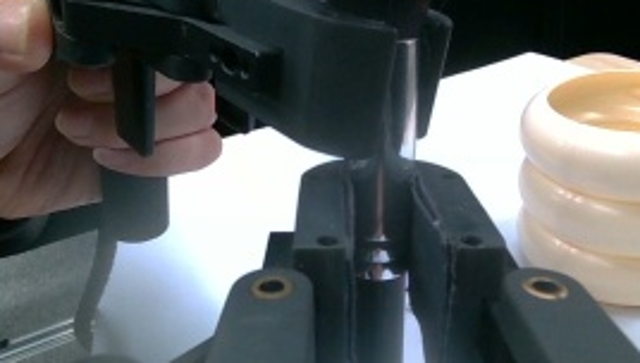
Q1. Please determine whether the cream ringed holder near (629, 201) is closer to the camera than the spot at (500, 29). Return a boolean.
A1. True

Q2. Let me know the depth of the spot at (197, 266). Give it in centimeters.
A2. 35.9 centimeters.

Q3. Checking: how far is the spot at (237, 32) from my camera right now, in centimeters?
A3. 10.0 centimeters.

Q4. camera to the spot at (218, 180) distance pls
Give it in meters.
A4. 0.465 meters.

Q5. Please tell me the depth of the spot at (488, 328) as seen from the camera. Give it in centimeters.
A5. 7.2 centimeters.

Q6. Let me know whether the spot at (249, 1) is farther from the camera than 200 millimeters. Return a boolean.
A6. False

